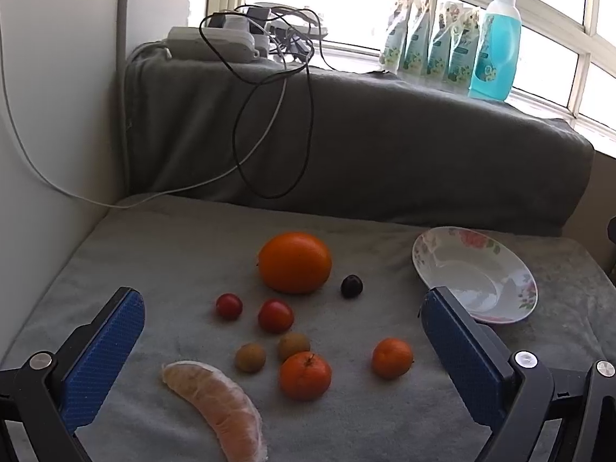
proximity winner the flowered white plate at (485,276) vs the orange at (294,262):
orange
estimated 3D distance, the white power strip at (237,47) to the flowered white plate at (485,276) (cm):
45.8
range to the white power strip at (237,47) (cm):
41.9
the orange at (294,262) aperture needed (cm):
7.5
